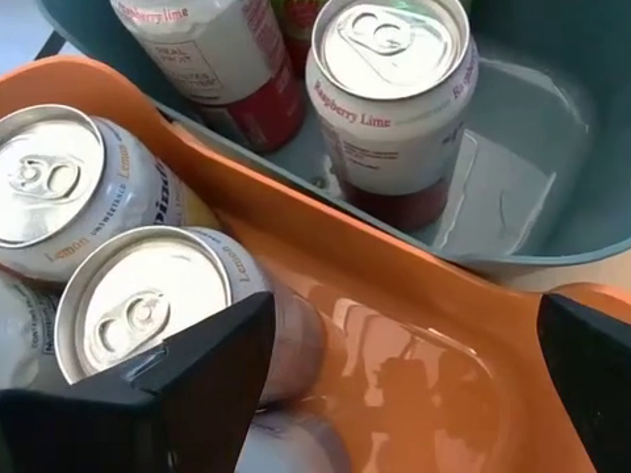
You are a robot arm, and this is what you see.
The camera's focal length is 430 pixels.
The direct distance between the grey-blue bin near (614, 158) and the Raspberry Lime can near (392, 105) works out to 132 mm.
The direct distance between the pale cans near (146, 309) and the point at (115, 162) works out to 58 mm.
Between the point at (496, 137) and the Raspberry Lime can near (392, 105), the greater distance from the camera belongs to the point at (496, 137).
